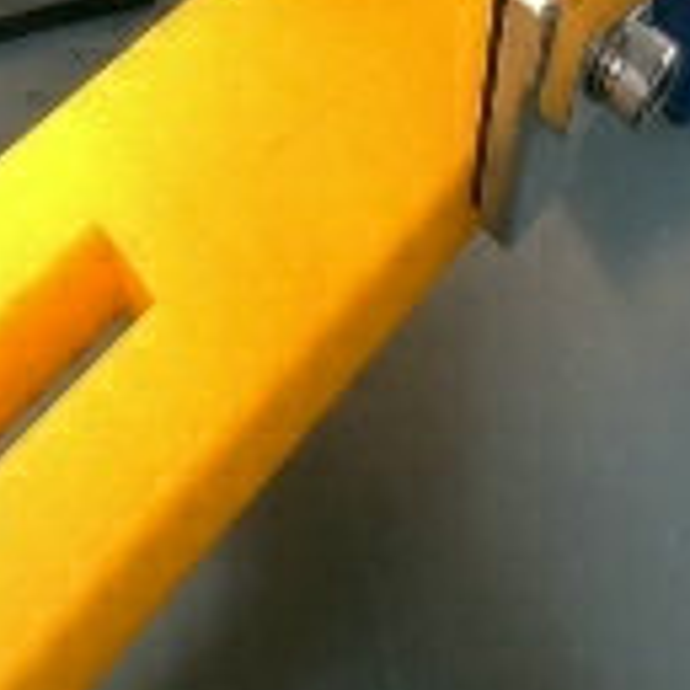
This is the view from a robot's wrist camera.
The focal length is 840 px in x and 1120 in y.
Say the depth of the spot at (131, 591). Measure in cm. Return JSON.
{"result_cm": 11.7}
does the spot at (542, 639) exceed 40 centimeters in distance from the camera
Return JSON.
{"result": false}
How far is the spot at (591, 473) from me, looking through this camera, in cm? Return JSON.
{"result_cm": 18.1}
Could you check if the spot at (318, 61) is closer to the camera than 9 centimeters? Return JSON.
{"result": false}
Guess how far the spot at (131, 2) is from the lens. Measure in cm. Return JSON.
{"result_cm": 23.1}
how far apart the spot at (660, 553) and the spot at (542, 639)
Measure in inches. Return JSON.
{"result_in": 1.1}
